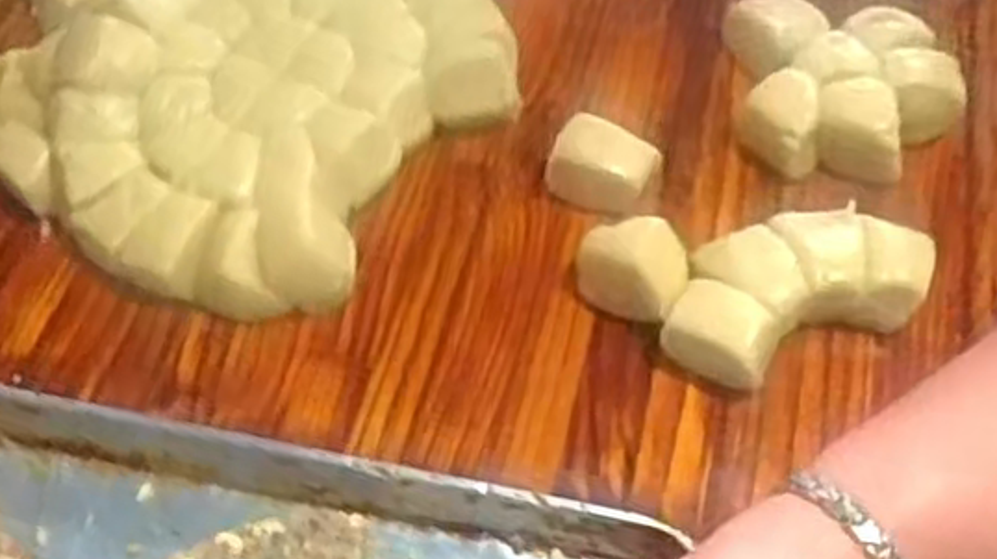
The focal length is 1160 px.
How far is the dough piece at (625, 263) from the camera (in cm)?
70.1
